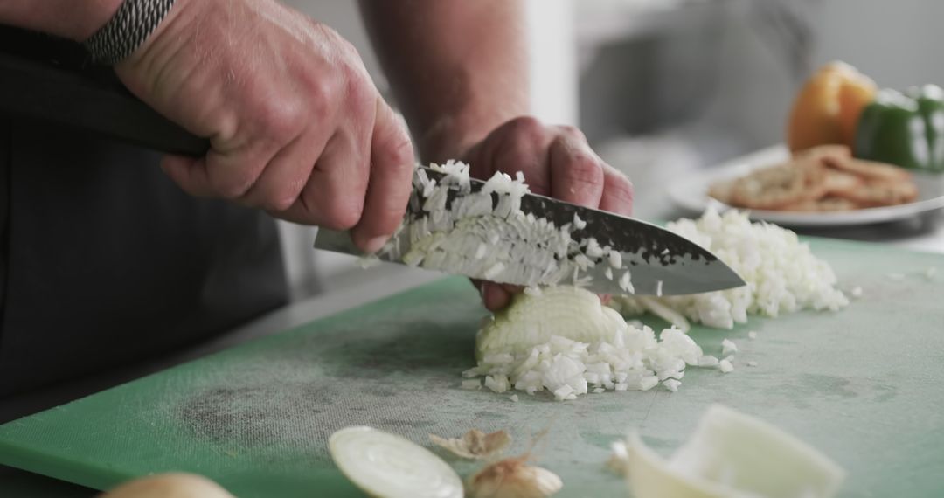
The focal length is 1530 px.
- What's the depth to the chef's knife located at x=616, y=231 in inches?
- around 28.4 inches
